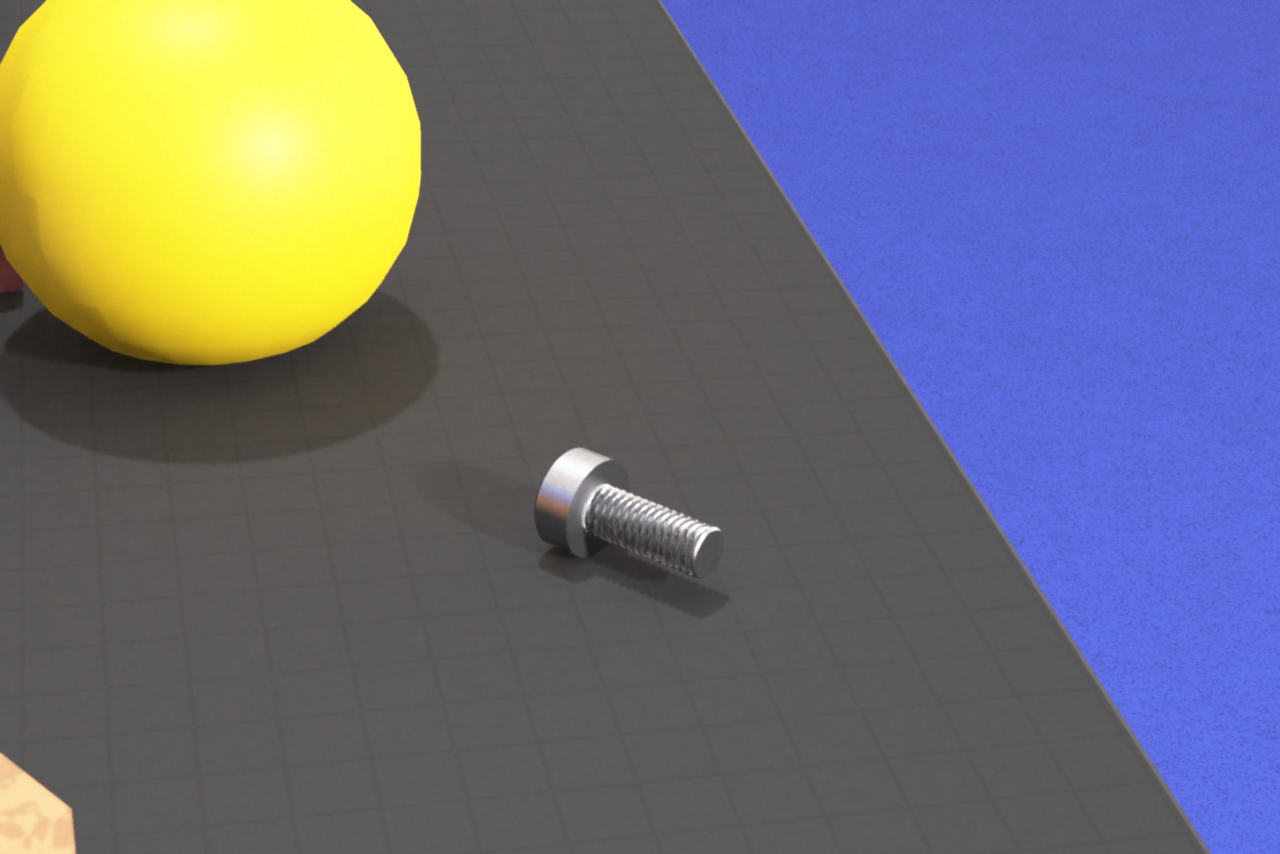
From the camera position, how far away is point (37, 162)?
40.7 centimetres

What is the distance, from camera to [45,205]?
1.339 feet

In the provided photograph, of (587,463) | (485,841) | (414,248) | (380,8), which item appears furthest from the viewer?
(380,8)

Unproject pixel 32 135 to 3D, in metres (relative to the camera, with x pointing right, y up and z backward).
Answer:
(-0.094, 0.045, -0.408)

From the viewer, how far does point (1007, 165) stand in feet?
9.600

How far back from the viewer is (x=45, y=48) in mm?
411

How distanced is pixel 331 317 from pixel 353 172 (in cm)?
2.7

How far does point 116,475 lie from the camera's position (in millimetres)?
408

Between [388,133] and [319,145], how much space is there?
1.6 cm

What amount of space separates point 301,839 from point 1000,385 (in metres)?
2.156

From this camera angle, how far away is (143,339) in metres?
0.419

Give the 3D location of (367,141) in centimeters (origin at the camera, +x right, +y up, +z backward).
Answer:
(-4.3, 4.5, -41.6)

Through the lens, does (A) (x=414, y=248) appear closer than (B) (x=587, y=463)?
No

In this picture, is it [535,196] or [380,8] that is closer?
[535,196]

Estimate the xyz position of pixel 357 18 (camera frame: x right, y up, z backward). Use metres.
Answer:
(-0.046, 0.066, -0.427)

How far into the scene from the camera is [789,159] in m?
2.924

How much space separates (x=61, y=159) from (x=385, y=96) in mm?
52

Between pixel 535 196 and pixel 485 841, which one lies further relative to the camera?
pixel 535 196

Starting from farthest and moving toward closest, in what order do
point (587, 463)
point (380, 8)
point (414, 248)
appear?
point (380, 8) > point (414, 248) > point (587, 463)

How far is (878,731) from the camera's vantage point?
352mm

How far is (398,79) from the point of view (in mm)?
429

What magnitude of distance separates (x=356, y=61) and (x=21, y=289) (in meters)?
0.088

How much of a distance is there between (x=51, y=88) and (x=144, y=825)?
13.1 cm
